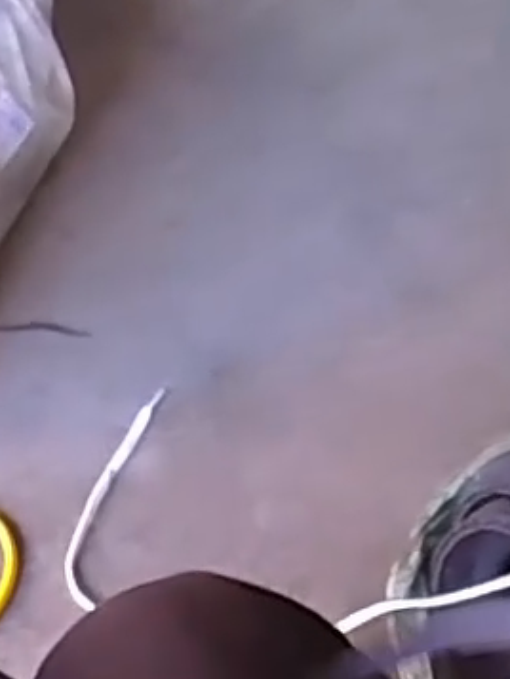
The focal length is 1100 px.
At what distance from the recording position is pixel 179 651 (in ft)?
1.22

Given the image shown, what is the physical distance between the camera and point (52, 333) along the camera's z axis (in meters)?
0.93

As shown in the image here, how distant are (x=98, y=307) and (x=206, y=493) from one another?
194 millimetres

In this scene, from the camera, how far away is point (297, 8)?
1.18 m

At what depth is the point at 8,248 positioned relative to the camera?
945 millimetres

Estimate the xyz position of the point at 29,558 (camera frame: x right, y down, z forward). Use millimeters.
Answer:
(-169, 165, 817)

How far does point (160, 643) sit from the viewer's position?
37.3cm

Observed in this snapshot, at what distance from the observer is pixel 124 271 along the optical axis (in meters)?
0.96

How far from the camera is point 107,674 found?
0.36 metres

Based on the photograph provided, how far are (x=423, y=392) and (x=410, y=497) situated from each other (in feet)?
0.31

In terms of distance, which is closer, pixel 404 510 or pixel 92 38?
pixel 404 510

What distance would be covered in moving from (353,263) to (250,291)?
97 millimetres

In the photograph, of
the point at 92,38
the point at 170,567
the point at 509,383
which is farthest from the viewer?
the point at 92,38

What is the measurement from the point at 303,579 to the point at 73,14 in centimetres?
62.3

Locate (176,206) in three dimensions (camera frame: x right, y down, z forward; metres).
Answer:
(-0.071, -0.119, 0.977)

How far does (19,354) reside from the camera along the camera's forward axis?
35.98 inches

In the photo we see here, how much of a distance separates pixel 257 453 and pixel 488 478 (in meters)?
0.18

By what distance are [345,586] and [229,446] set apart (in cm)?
14.7

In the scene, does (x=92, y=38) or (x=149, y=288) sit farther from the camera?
(x=92, y=38)

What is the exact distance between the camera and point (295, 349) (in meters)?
0.94

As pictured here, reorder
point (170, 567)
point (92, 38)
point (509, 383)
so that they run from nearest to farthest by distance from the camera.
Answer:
point (170, 567) < point (509, 383) < point (92, 38)

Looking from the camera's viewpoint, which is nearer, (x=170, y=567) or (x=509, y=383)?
(x=170, y=567)

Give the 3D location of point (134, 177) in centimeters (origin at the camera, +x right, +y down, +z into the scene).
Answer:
(-10.9, -14.5, 98.2)
